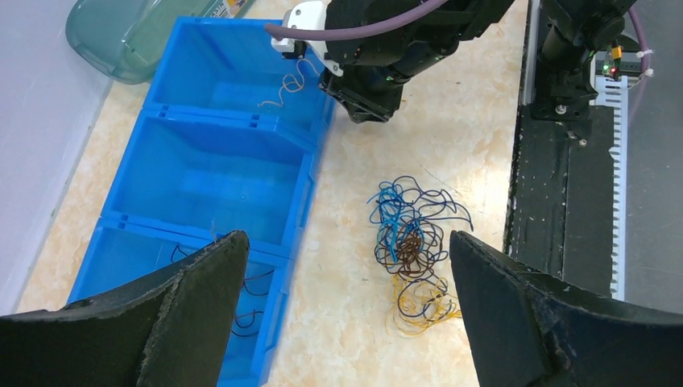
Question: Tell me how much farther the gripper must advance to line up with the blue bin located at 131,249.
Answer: Around 0.164 m.

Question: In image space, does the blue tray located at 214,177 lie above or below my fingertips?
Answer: Above.

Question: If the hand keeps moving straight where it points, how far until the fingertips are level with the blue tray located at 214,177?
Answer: Around 0.289 m.

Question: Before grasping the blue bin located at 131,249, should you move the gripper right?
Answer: No.

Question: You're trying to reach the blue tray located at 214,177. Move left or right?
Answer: Left.

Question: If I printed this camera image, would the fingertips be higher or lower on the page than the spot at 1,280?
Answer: Higher.

